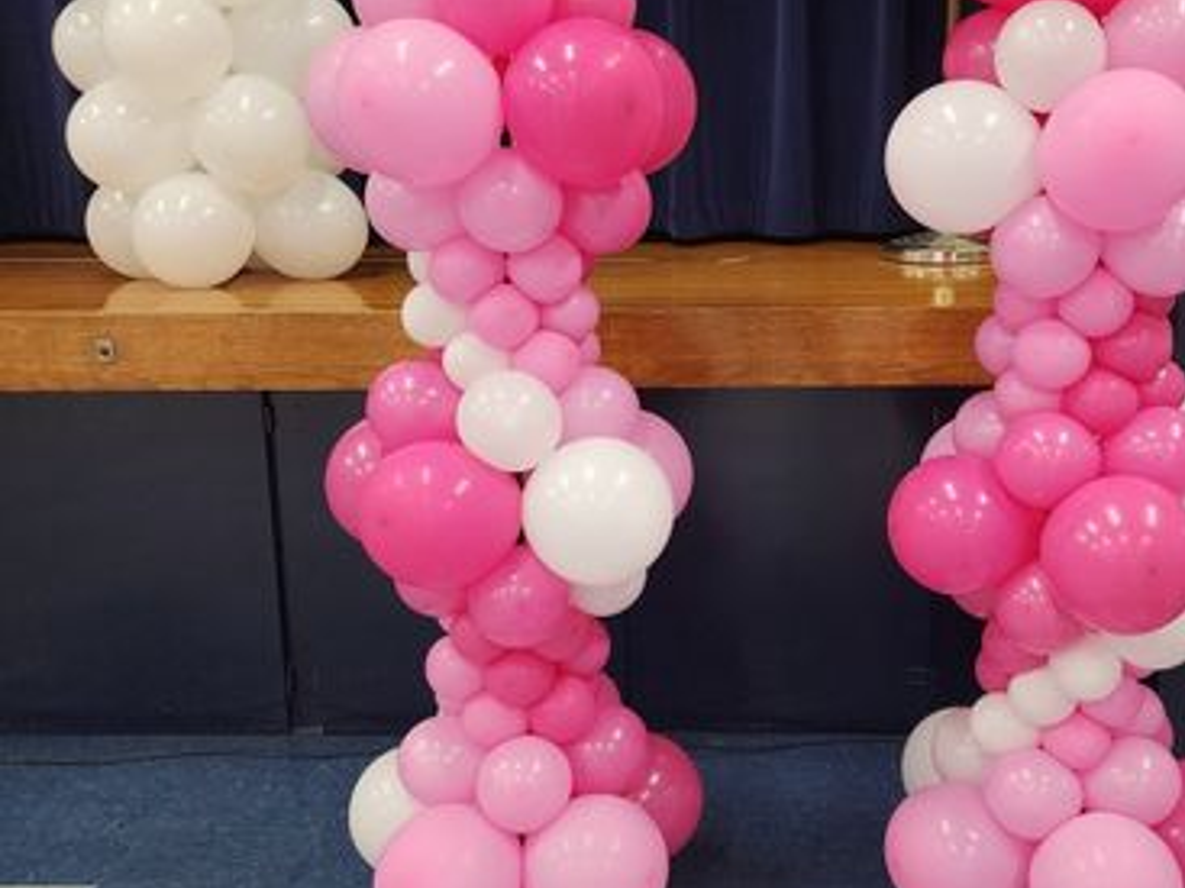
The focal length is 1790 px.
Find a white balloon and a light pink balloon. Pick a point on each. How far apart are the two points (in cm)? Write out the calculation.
White balloon: at (963, 156), depth ≈ 258.6 cm
Light pink balloon: at (1122, 150), depth ≈ 248.2 cm
Gap across the image ≈ 20.8 cm
Depth gap = 258.6 - 248.2 = 10.4 cm
Distance = √(gap across the image² + depth gap²) = √(20.8² + 10.4²) = 23.3 cm
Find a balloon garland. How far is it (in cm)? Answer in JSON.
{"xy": [502, 221], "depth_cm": 263.6}
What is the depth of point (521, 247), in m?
2.677
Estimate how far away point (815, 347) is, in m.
3.410
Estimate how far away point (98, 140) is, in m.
3.922
